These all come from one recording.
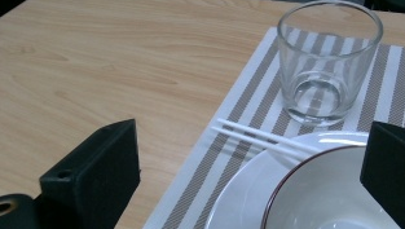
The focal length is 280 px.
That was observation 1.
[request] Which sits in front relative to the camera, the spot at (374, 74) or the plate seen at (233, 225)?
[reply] The plate seen at (233, 225)
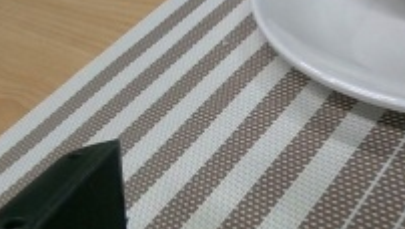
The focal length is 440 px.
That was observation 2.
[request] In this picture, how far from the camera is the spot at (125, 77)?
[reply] 22.0 centimetres
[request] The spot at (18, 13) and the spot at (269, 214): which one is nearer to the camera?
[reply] The spot at (269, 214)
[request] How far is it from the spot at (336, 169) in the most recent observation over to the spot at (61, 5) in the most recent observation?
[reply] 23.0 centimetres
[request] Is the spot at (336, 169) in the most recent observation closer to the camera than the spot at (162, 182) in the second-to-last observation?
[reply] Yep
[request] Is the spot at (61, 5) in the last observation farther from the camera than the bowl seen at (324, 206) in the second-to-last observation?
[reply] Yep
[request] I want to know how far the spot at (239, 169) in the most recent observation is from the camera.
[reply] 15.5 centimetres
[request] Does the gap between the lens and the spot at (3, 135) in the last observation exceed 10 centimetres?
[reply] Yep
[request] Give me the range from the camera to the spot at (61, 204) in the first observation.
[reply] 6.5 centimetres
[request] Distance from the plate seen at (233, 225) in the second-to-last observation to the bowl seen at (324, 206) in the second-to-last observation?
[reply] 6.4 centimetres
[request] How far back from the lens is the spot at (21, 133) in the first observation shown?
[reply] 32.1 centimetres
